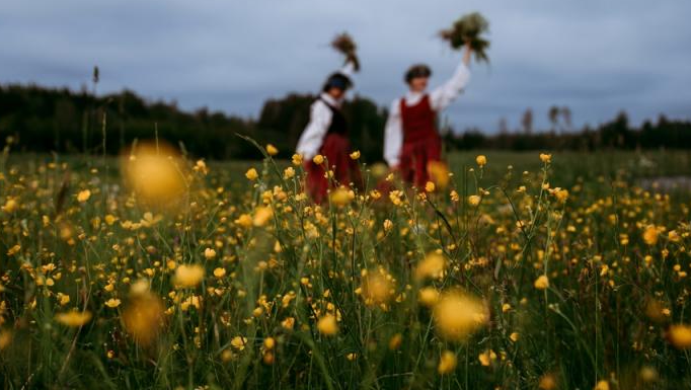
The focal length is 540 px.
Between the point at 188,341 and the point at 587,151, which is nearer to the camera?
the point at 188,341

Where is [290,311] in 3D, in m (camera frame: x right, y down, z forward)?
(-0.20, 0.43, 2.01)

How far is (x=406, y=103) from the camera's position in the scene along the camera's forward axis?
25.3 ft

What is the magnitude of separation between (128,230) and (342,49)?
18.5 ft

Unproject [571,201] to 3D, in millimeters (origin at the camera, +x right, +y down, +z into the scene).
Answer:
(2192, 58, 5270)

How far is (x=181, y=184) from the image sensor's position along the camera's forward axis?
293 cm

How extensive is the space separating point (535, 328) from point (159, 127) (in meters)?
12.8

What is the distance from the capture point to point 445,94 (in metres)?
7.25

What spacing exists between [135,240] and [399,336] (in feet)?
6.58

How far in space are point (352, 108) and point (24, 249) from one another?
16.9 metres

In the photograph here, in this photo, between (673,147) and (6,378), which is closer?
(6,378)

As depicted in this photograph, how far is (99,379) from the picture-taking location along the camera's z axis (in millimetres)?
1620

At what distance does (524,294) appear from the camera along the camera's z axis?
2.42m

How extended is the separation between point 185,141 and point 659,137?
10.8 meters

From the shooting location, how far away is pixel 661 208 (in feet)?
13.7

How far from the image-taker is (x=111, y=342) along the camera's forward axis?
1.85m

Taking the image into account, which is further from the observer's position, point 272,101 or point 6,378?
point 272,101

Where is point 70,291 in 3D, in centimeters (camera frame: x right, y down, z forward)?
(-100, 35, 198)

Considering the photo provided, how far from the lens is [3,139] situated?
9573 millimetres

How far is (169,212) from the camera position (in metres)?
3.40

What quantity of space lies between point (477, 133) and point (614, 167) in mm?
13473

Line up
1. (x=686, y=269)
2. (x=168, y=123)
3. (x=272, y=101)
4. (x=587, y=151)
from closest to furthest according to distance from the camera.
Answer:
(x=686, y=269) → (x=587, y=151) → (x=168, y=123) → (x=272, y=101)

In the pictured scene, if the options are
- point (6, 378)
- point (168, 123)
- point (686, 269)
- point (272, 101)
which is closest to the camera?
point (6, 378)
